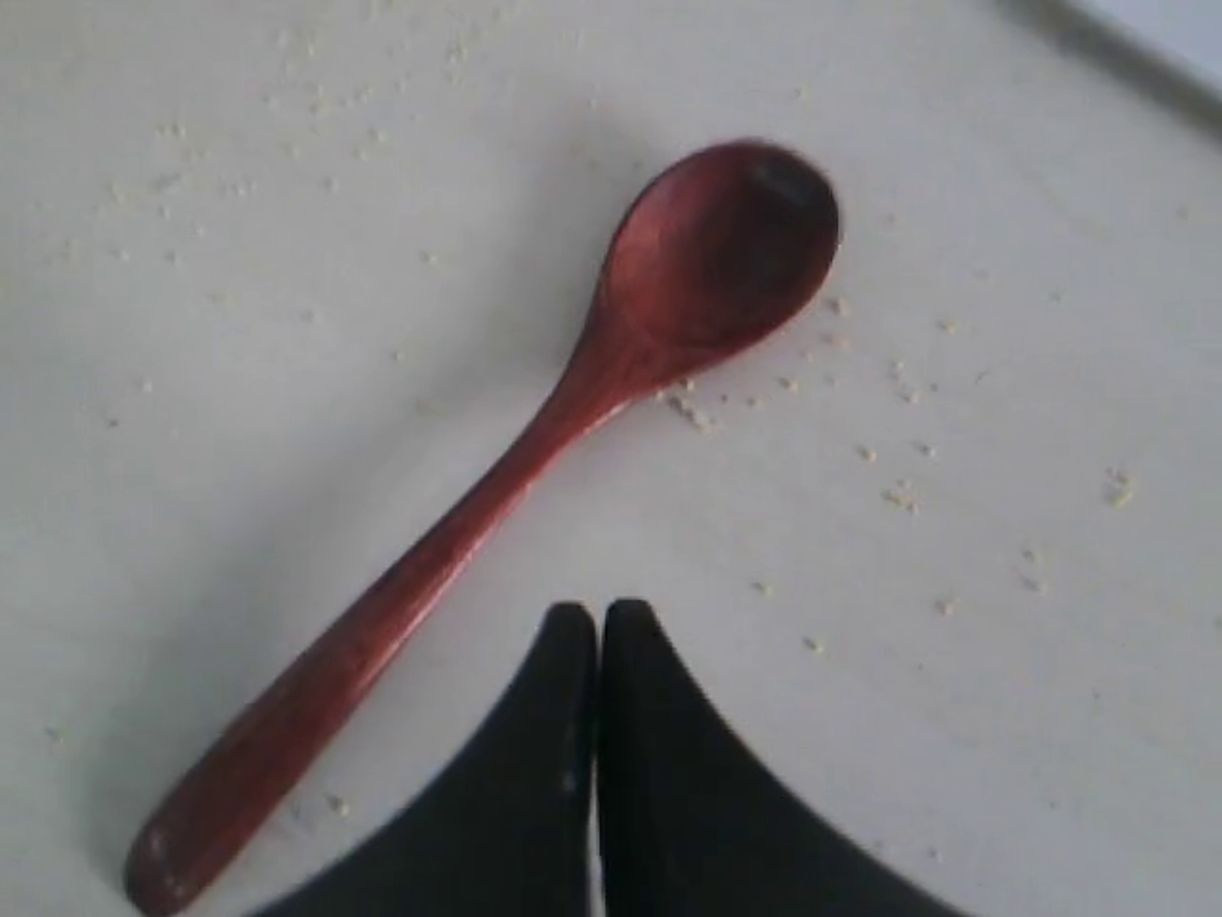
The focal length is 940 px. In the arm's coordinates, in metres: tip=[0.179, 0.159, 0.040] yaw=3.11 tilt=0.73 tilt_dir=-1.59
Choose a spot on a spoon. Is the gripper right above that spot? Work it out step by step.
Spoon: pixel (722, 247)
Spot straight below the gripper: (597, 701)
Gap right in the picture ≈ 0.024 m
Gap up in the picture ≈ 0.090 m
Picture right, in the arm's axes = (cos(yaw), sin(yaw)) = (cos(3.11), sin(3.11)) = (-1.000, 0.032)
Picture up, in the arm's axes = (-sin(yaw), cos(yaw)) = (-0.032, -1.000)
Move = gap right × picture right + gap up × picture up = 0.024 × (-1.000, 0.032) + 0.090 × (-0.032, -1.000) = (-0.027, -0.089) m
New position = tip + move = (0.179, 0.159) + (-0.027, -0.089) = (0.152, 0.070) m
Distance to move = √((-0.027)² + (-0.089)²) = 0.093 m
Lined up (within 0.02 m)? 0.093 ≥ 0.02, so no
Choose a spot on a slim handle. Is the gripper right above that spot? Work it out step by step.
Slim handle: pixel (256, 763)
Spot straight below the gripper: (597, 701)
Gap right in the picture ≈ -0.056 m
Gap up in the picture ≈ -0.012 m
Picture right, in the arm's axes = (cos(yaw), sin(yaw)) = (cos(3.11), sin(3.11)) = (-1.000, 0.032)
Picture up, in the arm's axes = (-sin(yaw), cos(yaw)) = (-0.032, -1.000)
Move = gap right × picture right + gap up × picture up = -0.056 × (-1.000, 0.032) + (-0.012) × (-0.032, -1.000) = (0.056, 0.010) m
New position = tip + move = (0.179, 0.159) + (0.056, 0.010) = (0.235, 0.169) m
Distance to move = √(0.056² + 0.010²) = 0.057 m
Lined up (within 0.02 m)? 0.057 ≥ 0.02, so no
